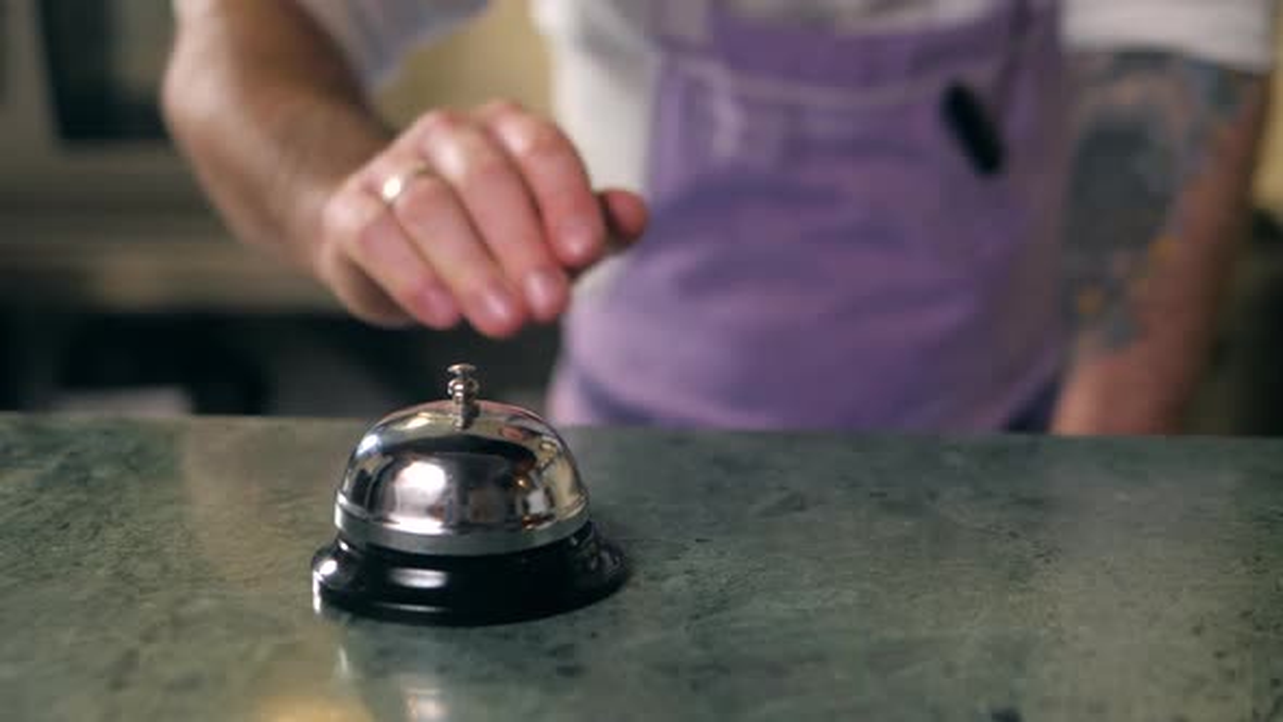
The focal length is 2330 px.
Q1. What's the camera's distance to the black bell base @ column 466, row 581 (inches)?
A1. 24.4 in

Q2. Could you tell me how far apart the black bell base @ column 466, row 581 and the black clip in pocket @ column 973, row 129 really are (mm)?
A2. 566 mm

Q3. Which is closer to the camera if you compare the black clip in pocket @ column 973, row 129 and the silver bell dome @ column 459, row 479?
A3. the silver bell dome

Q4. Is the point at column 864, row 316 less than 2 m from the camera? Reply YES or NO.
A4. YES

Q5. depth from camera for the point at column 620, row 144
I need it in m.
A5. 1.127 m

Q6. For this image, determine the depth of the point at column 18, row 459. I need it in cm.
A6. 72.3 cm

